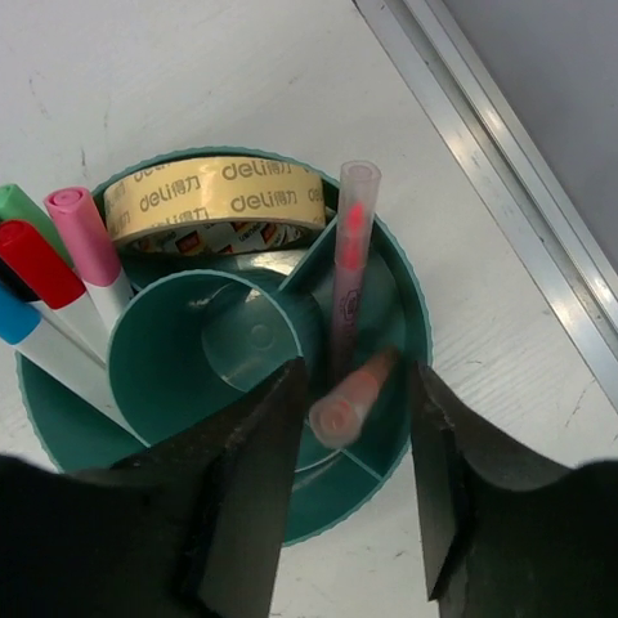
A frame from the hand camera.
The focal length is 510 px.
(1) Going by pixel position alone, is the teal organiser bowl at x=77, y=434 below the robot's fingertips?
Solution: yes
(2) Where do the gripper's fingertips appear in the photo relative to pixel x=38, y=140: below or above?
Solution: below
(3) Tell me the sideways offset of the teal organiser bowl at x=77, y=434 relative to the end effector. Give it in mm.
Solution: 111 mm to the left
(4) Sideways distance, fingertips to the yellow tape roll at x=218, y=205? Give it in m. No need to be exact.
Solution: 0.04 m to the left
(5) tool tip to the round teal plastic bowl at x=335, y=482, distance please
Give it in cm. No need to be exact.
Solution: 8 cm
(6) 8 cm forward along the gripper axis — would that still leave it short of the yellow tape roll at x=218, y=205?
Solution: no
